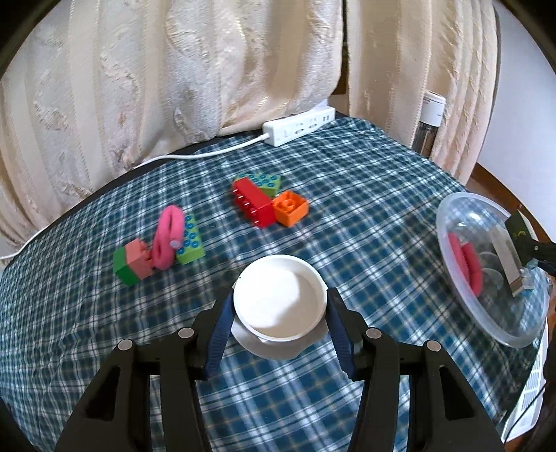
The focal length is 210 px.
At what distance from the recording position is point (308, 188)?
282 millimetres

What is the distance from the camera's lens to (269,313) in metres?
0.107

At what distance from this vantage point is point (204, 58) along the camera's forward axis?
0.237 meters

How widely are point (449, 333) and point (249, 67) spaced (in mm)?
523

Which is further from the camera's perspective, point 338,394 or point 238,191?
point 238,191

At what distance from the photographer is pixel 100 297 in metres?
0.186

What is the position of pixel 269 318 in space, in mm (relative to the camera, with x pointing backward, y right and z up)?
(-105, -5, -43)

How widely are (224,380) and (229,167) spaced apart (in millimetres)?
304

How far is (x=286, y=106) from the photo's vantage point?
1.092 feet

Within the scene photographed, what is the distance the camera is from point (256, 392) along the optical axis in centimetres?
13.2

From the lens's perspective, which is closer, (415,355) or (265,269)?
(415,355)

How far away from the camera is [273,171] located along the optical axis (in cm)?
31.5

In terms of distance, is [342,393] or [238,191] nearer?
[342,393]

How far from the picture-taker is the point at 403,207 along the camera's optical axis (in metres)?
0.249

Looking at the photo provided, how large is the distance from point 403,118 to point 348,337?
0.590m

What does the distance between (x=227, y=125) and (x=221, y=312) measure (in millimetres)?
403

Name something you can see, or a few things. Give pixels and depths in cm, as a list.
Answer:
- plaid cloth (365, 215): 24.2 cm

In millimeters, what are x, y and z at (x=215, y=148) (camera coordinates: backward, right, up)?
(-390, -127, 174)
